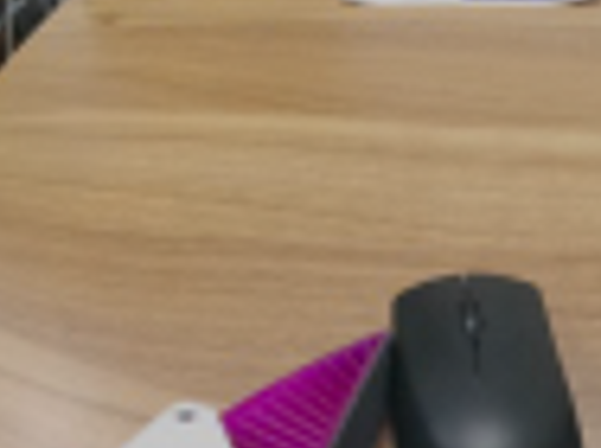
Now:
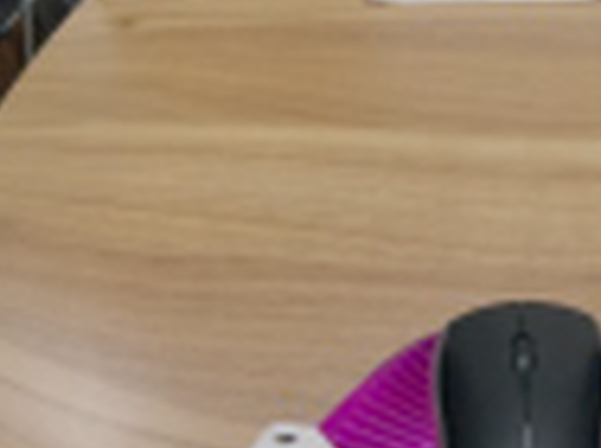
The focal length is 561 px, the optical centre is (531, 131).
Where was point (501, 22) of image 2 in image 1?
[476, 24]
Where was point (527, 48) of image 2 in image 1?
[500, 47]
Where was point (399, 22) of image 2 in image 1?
[375, 22]
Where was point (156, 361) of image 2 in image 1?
[120, 336]
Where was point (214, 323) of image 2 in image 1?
[179, 298]
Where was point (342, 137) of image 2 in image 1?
[315, 125]
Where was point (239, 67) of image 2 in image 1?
[217, 60]
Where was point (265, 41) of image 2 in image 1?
[243, 37]
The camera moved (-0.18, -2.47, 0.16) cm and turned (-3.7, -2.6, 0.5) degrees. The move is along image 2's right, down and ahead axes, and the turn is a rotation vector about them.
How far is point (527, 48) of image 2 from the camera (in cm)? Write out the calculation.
In image 1: (500, 47)
Lens distortion: small
With the camera's turn undone = (500, 47) rotated by (3.7, 2.6, -0.5) degrees = (524, 10)
Shift in y = 10 - 48 = -38 px
Pixels from centre = 10 - 131 = -121 px
Depth = (focal length * move down - pixels from centre * move ahead) / shift = (561 * (-2.47) - (-121) * 0.16) / (-38) = (-1385.67 - (-19.36)) / (-38) = -1366.31 / (-38) = 36.0 cm
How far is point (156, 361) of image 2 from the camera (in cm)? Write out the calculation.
In image 1: (120, 336)
Lens distortion: too large to triangulate
Depth ≈ 19.1 cm
